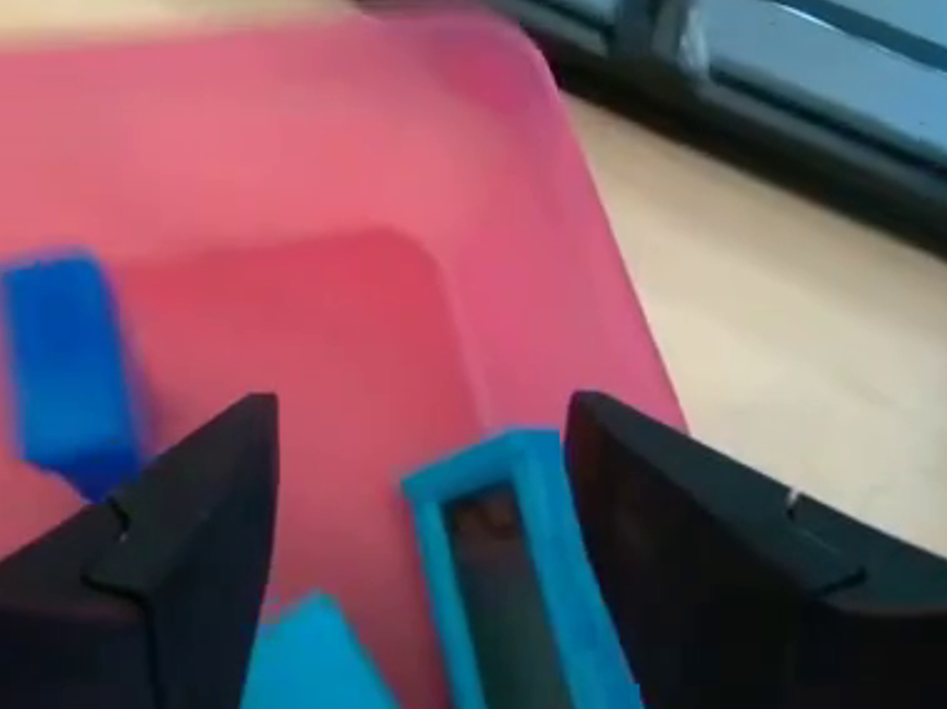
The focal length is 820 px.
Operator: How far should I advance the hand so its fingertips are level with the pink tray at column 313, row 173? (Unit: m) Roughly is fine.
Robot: 0.10m
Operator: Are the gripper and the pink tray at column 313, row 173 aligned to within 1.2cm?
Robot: no
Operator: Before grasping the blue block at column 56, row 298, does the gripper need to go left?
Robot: yes
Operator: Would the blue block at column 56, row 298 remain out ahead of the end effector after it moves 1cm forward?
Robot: yes
